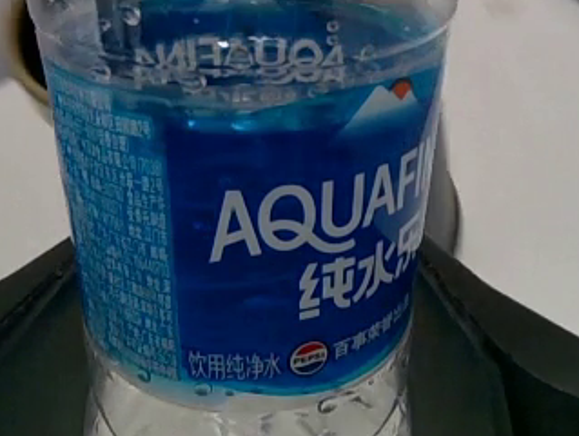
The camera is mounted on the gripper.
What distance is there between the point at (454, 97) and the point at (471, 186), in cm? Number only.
9.6
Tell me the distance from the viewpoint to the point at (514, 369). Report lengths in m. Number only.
0.077
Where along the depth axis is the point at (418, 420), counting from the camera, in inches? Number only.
4.7
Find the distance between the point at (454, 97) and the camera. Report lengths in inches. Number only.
24.3
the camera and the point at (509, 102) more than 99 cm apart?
No
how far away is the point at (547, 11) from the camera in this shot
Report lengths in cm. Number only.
64.6
